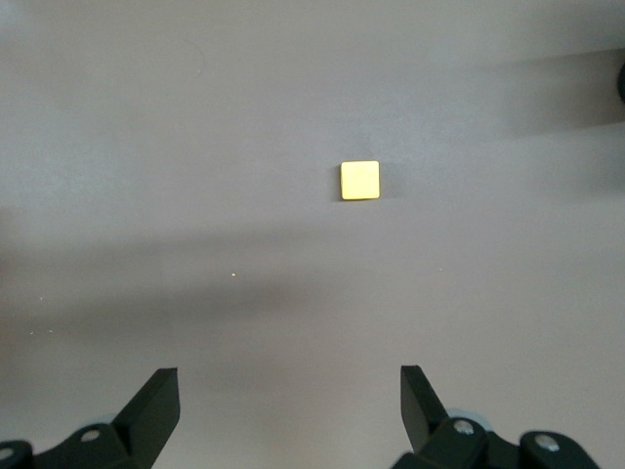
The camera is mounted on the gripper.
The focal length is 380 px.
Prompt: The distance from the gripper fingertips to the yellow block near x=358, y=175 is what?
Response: 373 millimeters from the fingertips.

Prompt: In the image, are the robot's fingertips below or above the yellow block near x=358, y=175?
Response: The robot's fingertips appear below the yellow block near x=358, y=175 in the image.

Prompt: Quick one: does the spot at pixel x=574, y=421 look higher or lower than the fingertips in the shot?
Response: In the shot, the spot at pixel x=574, y=421 appears lower than the fingertips.

